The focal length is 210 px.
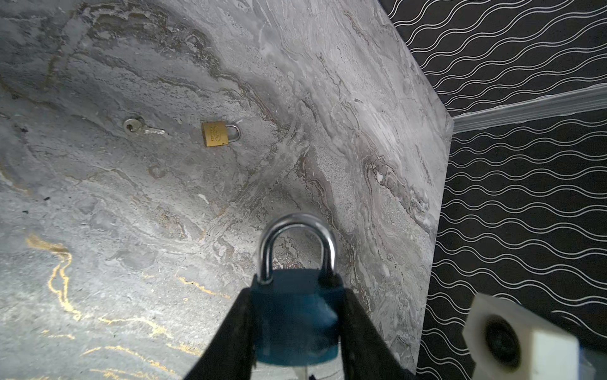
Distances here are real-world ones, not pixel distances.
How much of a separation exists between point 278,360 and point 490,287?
2.079ft

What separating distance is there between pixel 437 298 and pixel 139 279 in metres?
0.662

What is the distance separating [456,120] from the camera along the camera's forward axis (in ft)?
2.230

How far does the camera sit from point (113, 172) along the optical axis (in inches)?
7.58

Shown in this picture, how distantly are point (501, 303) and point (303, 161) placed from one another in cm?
24.4

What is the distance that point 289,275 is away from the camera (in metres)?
0.088

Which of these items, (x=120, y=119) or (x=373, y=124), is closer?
(x=120, y=119)

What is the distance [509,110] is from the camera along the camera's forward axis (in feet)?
1.935

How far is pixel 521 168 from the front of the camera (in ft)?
1.764

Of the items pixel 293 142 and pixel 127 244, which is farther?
pixel 293 142

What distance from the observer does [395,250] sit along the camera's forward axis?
45.4 centimetres

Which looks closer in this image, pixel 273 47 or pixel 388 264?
pixel 273 47

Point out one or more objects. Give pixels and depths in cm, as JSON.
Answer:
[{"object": "blue padlock", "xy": [296, 322], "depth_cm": 7.8}]

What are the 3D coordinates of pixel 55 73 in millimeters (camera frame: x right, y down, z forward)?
(-198, -79, 172)

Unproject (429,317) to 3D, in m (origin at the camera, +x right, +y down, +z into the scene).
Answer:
(0.342, 0.340, 0.554)

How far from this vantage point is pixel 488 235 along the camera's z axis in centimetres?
53.2

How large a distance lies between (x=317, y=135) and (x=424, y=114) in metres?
0.379

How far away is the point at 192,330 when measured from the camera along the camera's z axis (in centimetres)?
22.7
